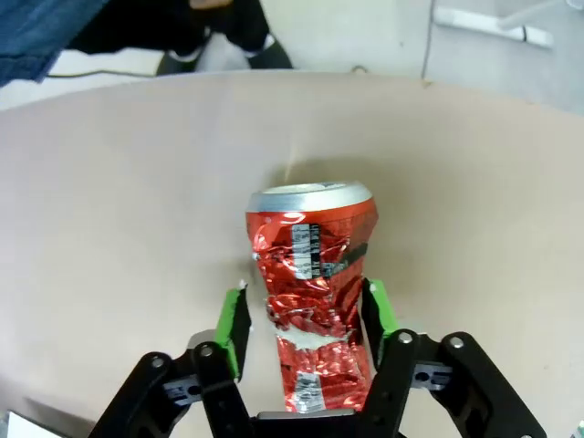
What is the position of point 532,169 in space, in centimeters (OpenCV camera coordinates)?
(12.9, -3.0, 14.4)

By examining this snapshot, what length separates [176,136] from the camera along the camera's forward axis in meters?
0.153

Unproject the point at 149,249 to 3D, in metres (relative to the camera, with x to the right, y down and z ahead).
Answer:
(-0.079, 0.013, 0.173)

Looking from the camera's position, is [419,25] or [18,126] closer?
[18,126]

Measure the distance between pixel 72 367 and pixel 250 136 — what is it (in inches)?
9.19

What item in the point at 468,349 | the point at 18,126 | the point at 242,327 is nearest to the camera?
the point at 468,349

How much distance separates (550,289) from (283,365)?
172mm

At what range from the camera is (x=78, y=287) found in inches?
7.36

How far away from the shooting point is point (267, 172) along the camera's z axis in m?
0.156

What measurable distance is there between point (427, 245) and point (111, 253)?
0.176 metres

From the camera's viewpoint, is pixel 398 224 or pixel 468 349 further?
pixel 398 224

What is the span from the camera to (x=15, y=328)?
0.689 feet

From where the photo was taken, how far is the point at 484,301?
0.169 metres

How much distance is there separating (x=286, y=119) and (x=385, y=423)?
0.127m

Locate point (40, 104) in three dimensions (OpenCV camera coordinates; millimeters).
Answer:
(-153, -74, 152)

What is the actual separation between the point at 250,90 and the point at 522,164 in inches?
5.65

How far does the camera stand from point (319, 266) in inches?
4.71

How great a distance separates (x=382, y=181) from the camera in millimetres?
154

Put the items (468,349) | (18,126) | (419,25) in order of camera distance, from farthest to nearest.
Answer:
(419,25)
(18,126)
(468,349)

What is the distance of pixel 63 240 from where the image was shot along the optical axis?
177 millimetres

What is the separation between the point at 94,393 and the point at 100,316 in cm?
9.4

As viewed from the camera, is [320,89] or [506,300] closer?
[320,89]

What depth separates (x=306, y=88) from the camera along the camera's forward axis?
0.469 feet
